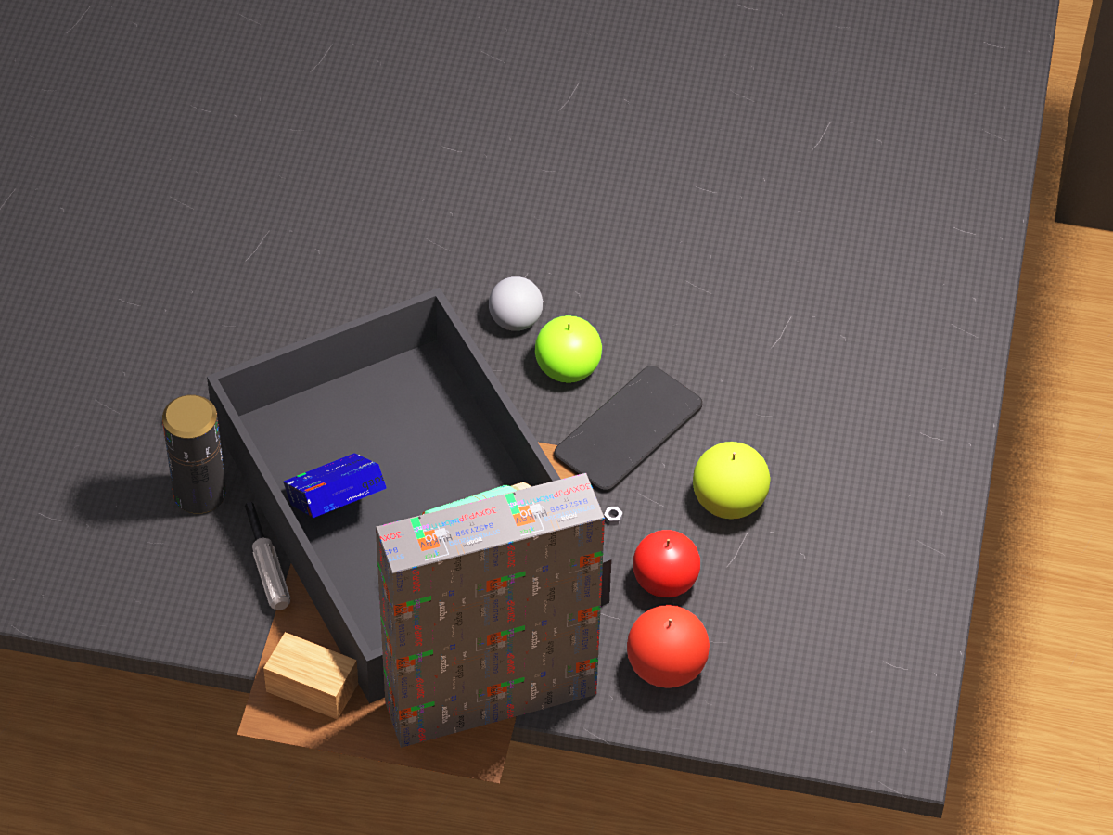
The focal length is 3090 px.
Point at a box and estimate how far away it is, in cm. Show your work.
Location: (334, 484)
Edges: (291, 502), (378, 467)
Apparent span = √((378 - 291)² + (502 - 467)²) = 94 px
Physical span ≈ 9.7 cm
Depth = focal length · physical span / apparent span = 3090 · 9.7 / 94 = 318.9 cm
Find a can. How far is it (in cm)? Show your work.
Location: (194, 454)
Edges: (168, 458), (220, 450)
Apparent span = √((220 - 168)² + (458 - 450)²) = 53 px
Physical span ≈ 5.1 cm
Depth = focal length · physical span / apparent span = 3090 · 5.1 / 53 = 297.3 cm
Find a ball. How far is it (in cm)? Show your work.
Location: (516, 303)
Edges: (496, 285), (534, 322)
Apparent span = √((534 - 496)² + (322 - 285)²) = 53 px
Physical span ≈ 5.5 cm
Depth = focal length · physical span / apparent span = 3090 · 5.5 / 53 = 320.7 cm
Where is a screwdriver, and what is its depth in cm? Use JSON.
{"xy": [268, 564], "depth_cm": 303.5}
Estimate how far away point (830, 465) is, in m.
3.145
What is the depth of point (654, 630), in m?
2.935
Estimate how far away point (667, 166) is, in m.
3.388
